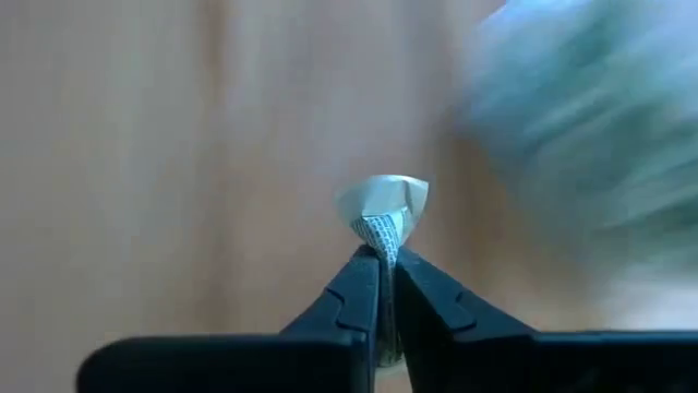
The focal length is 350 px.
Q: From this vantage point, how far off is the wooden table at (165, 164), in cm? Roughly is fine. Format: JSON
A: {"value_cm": 13}
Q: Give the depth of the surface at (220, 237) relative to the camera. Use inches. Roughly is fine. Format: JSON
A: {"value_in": 5}
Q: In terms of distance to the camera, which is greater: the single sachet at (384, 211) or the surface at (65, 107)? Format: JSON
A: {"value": "surface at (65, 107)"}
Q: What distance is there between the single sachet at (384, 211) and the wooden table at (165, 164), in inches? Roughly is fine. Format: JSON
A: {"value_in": 3}
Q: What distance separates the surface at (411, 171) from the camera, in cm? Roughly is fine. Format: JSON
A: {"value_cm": 15}
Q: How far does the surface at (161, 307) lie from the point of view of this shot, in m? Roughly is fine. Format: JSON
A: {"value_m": 0.12}
